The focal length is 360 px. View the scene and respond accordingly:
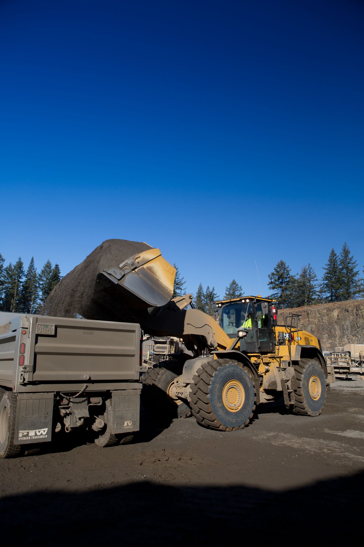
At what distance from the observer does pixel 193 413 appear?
24.3 feet

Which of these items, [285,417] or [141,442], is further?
[285,417]

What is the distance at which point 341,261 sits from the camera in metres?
71.4

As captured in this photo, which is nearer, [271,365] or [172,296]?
[172,296]

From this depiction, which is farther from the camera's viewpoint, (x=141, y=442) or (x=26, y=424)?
(x=141, y=442)

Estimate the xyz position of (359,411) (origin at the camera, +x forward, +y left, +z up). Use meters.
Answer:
(10.34, -5.07, -3.95)

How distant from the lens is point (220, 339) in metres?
8.68

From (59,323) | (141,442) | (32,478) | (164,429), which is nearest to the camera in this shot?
(32,478)

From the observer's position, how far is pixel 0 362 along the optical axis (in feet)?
19.5

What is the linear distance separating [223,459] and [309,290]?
6371 cm

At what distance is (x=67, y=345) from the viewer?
210 inches

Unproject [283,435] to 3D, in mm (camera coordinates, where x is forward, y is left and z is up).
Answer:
(7219, -2025, -3228)

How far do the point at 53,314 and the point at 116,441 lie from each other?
2764 millimetres

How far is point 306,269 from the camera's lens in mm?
69375

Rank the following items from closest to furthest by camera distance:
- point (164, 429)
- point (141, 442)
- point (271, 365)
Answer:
point (141, 442), point (164, 429), point (271, 365)

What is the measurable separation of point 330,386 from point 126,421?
1536cm

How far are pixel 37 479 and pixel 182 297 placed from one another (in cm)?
476

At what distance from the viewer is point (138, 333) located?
614cm

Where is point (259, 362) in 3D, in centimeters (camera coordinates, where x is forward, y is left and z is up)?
(916, -196, -226)

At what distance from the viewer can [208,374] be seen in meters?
7.35

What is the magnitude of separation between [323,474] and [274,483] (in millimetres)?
843

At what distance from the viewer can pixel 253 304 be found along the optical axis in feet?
31.0

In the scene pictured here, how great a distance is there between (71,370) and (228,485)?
8.64ft
